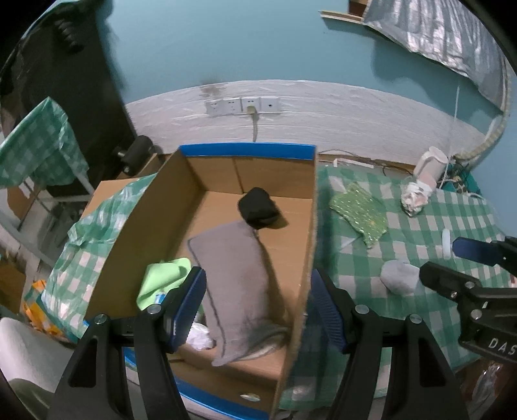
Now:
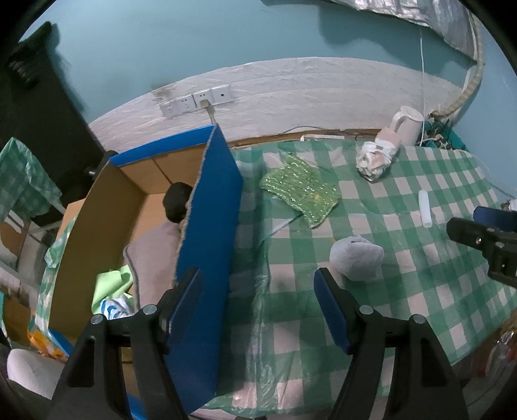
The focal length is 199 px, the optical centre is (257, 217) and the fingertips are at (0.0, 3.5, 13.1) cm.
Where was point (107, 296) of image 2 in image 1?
[158, 289]
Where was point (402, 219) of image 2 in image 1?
[429, 251]
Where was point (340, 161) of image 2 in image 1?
[387, 194]
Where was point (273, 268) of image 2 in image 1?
[341, 278]
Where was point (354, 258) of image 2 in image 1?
[402, 276]
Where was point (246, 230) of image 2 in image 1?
[319, 243]
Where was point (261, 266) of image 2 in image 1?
[333, 275]
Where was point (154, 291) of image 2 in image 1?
[243, 291]
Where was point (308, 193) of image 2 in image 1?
[367, 218]
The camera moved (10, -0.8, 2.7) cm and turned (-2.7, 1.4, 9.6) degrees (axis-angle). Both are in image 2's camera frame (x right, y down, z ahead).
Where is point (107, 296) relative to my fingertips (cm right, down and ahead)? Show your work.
Same point in image 1: (158, 289)
Lens distortion: too large to triangulate
Depth by eye ≈ 22.0 cm
Right of the camera ≈ -22.6 cm
Down from the camera ≈ 12.0 cm
From the fingertips = (right, down, depth) − fingertips = (-22.6, 12.0, 22.0) − (0.0, 3.5, 13.1) = (-22.6, 8.5, 8.9) cm
Between the fingers? no
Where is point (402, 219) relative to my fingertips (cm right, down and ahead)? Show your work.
Same point in image 1: (429, 251)
Lens distortion: too large to triangulate
Depth by eye ≈ 25.0 cm
Right of the camera ≈ 22.8 cm
Down from the camera ≈ 0.3 cm
From the fingertips = (right, down, depth) − fingertips = (22.8, 0.3, 25.0) − (0.0, 3.5, 13.1) = (22.8, -3.2, 11.9) cm
Between the fingers? no
